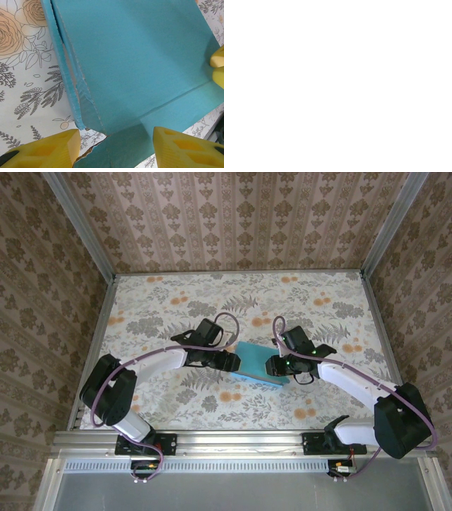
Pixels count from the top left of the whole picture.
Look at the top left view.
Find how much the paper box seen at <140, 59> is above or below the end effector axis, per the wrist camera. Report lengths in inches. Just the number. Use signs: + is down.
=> -1.6
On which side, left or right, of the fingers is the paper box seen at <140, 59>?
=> right
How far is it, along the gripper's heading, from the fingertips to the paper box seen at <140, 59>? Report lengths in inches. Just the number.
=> 1.7
